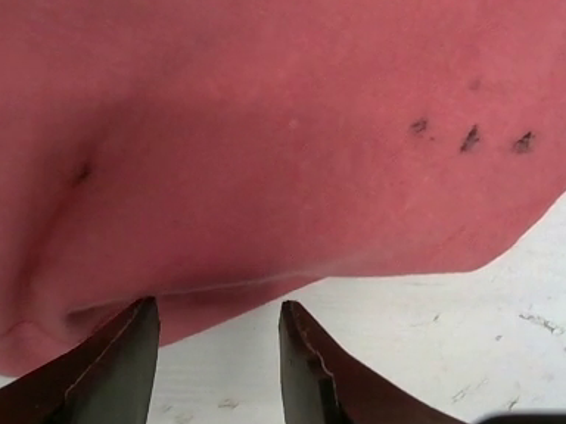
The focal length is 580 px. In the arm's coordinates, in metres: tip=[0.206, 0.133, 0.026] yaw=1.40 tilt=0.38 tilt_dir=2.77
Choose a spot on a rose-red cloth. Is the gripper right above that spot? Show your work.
Rose-red cloth: at (59, 103)
Where the gripper would land: (216, 292)
Offset right in the image ≈ -0.034 m
Offset up in the image ≈ 0.053 m
Image right, in the arm's axes = (cos(yaw), sin(yaw)) = (cos(1.40), sin(1.40)) = (0.170, 0.985)
Image up, in the arm's axes = (-sin(yaw), cos(yaw)) = (-0.985, 0.170)
Move = offset right · image right + offset up · image up = -0.034 · (0.170, 0.985) + 0.053 · (-0.985, 0.170) = (-0.058, -0.024) m
Goal = tip + move = (0.206, 0.133) + (-0.058, -0.024) = (0.148, 0.109) m
Distance to move = √((-0.058)² + (-0.024)²) = 0.063 m
Lined up (within 0.02 m)? 0.063 ≥ 0.02, so no
